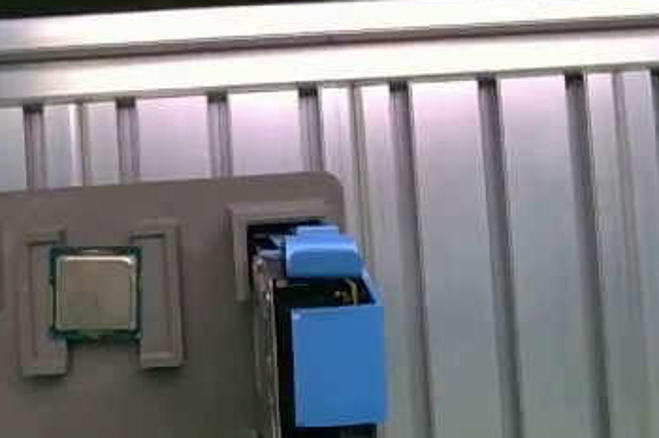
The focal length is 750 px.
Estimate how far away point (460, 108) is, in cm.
32.7
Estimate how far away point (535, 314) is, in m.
0.324
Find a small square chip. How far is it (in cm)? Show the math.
Position in the image: (96, 279)
Edge pixels: (96, 249), (96, 337)
Size in the image = 337 - 249 = 88 px
True size ≈ 3.5 cm
Depth = focal length × true size / size in the image = 750 × 3.5 / 88 = 29.8 cm
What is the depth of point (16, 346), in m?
0.307
